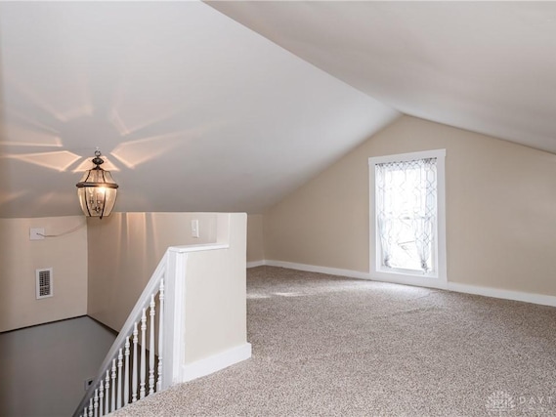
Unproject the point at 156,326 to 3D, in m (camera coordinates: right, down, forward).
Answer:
(-1.09, 1.07, 3.40)

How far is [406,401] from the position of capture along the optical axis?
2.13 metres

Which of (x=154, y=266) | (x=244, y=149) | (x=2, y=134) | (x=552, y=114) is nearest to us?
(x=552, y=114)

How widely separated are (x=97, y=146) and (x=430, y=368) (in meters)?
3.28

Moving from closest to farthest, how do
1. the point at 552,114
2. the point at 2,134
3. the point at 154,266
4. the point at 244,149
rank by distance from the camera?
the point at 552,114, the point at 2,134, the point at 154,266, the point at 244,149

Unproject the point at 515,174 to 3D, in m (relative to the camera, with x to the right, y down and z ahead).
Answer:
(2.76, -0.40, 4.34)

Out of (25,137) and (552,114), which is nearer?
(552,114)

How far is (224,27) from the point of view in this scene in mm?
2715

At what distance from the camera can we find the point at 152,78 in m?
2.96

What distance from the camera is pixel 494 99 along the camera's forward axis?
2.52 meters

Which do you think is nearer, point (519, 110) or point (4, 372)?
point (519, 110)

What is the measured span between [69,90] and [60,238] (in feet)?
8.76

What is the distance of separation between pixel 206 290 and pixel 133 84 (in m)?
1.70

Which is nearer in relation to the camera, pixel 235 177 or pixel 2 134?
pixel 2 134

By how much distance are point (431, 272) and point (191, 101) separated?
12.3 ft

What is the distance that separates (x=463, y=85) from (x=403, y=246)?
318 centimetres

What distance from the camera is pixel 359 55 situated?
8.36 feet

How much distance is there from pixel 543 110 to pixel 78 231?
506 centimetres

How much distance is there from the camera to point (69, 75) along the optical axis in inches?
104

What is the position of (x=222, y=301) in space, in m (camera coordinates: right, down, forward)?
(-0.39, 0.65, 2.65)

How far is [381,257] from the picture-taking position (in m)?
5.49

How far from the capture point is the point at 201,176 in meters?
4.73

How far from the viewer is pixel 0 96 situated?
2.56m
